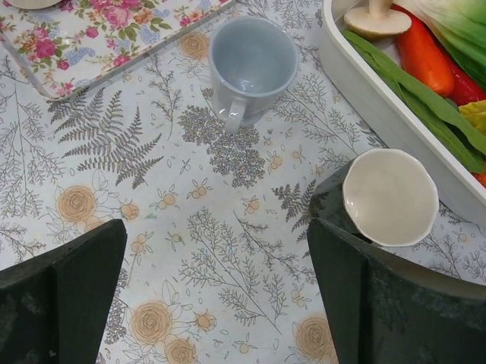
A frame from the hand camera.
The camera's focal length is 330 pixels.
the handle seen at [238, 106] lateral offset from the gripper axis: 1.9cm right
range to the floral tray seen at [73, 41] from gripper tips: 35.2cm
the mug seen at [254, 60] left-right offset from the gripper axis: 3.9cm right
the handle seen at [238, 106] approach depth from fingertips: 16.9cm
